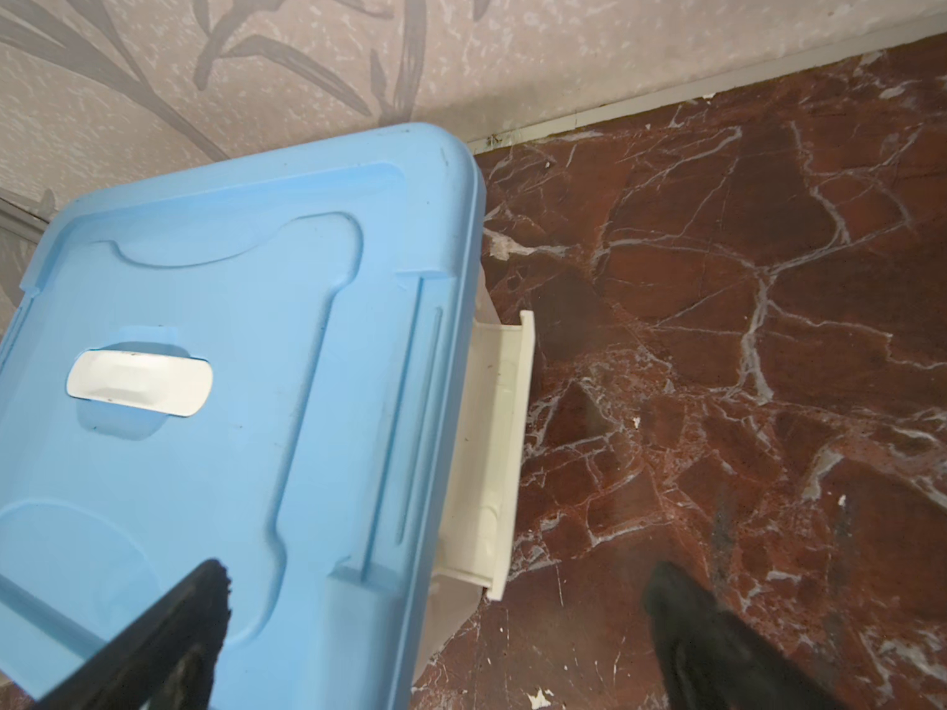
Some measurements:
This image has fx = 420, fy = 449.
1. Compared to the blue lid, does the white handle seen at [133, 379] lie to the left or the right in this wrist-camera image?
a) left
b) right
a
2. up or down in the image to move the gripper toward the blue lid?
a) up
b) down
a
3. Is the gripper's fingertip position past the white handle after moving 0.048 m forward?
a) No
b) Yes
a
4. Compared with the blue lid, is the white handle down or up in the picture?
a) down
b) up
a
